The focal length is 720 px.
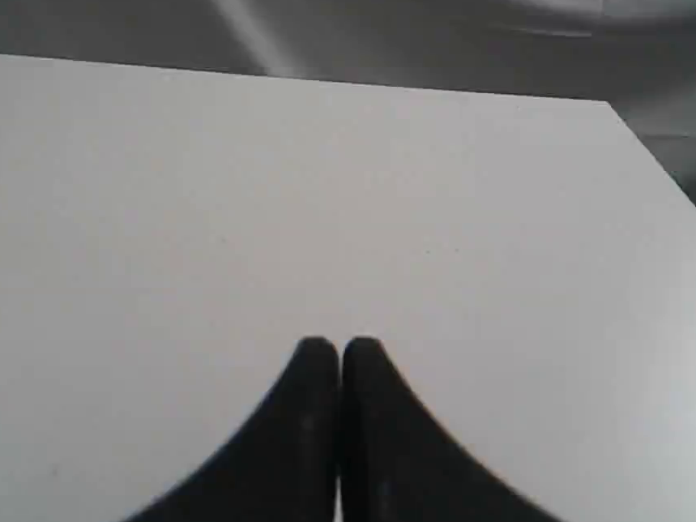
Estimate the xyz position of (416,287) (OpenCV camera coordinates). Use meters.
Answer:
(0.041, 0.016, 0.438)

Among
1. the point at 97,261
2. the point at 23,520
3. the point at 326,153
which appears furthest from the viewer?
the point at 326,153

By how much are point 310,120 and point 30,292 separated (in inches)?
11.72

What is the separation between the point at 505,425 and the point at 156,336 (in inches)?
7.00

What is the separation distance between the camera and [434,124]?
641mm

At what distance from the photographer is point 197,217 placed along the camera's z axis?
45.8cm

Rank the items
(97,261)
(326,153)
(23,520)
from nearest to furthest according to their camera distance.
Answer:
(23,520) < (97,261) < (326,153)

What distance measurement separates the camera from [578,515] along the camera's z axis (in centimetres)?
32.2

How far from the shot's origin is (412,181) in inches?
21.61

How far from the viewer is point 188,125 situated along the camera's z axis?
1.837 ft

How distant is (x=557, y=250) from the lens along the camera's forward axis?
1.646 ft

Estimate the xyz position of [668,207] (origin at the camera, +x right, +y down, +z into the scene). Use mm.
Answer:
(255, -43, 586)

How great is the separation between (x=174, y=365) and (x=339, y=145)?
277mm

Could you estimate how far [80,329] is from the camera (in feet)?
1.182

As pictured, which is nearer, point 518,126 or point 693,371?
point 693,371

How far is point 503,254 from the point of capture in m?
0.486

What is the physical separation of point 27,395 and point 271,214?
201mm

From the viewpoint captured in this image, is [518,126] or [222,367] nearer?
[222,367]

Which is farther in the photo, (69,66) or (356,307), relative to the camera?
(69,66)

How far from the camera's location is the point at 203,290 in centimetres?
40.1

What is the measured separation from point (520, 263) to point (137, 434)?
273 millimetres

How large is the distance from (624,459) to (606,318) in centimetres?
11.2

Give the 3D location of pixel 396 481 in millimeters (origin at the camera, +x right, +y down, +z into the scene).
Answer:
(5, 22, 75)
